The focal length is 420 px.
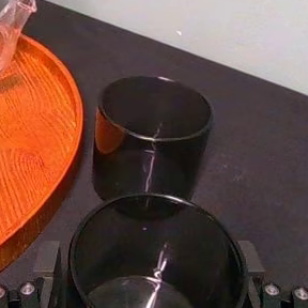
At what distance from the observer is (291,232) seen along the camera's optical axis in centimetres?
26.2

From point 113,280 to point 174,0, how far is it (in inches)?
12.55

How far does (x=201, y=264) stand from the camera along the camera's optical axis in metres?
0.189

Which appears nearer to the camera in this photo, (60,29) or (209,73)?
(209,73)

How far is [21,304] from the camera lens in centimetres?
14.9

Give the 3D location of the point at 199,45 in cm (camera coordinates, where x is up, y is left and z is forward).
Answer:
(11.4, -4.7, 43.9)

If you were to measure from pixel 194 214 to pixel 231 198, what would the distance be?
95mm

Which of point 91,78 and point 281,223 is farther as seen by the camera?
point 91,78

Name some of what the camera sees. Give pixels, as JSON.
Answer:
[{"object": "free tumbler", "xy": [151, 136]}]

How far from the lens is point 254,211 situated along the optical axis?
271 mm

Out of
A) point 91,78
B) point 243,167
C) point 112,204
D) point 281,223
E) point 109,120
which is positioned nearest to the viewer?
point 112,204

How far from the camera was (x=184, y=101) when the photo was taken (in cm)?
26.6

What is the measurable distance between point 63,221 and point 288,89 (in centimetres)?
26.4

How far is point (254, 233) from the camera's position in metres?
0.256

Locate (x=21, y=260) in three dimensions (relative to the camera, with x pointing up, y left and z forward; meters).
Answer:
(-0.055, 0.069, 0.218)

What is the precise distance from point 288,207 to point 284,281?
0.194 ft

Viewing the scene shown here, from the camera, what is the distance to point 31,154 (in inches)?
10.90

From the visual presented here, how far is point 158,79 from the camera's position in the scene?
0.266 m
